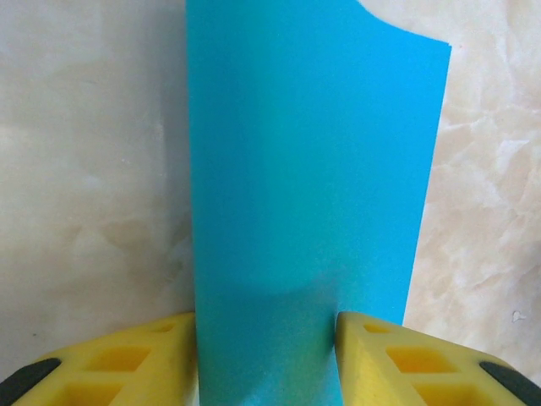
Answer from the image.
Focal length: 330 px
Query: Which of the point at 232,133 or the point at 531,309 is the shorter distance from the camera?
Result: the point at 232,133
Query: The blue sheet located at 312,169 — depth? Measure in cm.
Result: 8.5 cm
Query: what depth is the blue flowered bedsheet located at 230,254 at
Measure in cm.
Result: no blue flowered bedsheet in view
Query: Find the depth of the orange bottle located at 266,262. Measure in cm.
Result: not in the image
